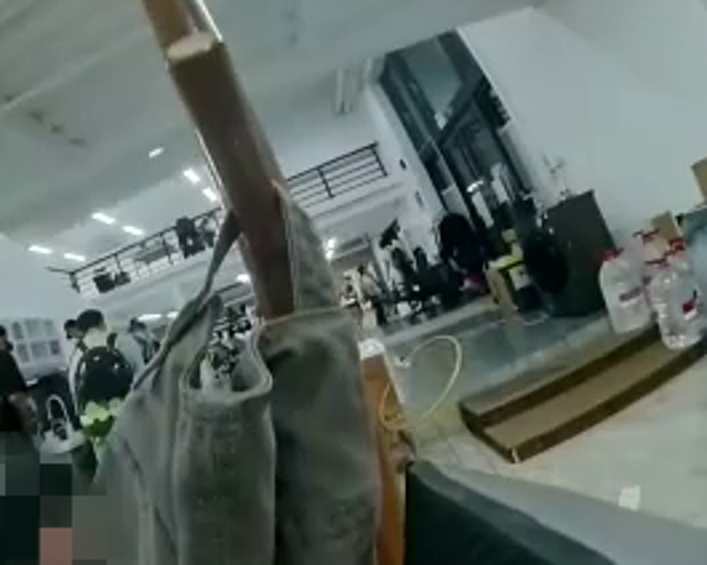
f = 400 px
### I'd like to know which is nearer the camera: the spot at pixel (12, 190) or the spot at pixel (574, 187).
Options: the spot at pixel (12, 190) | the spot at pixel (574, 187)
the spot at pixel (12, 190)

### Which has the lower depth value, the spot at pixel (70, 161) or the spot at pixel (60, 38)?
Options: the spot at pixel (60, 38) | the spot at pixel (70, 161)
the spot at pixel (60, 38)

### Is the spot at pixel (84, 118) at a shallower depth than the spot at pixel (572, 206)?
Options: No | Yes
Yes

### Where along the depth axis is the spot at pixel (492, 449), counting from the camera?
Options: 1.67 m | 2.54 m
2.54 m

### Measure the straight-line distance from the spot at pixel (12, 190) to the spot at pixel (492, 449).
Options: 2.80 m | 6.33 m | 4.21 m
4.21 m

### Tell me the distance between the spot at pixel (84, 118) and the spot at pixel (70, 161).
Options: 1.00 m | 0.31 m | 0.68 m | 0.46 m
0.46 m

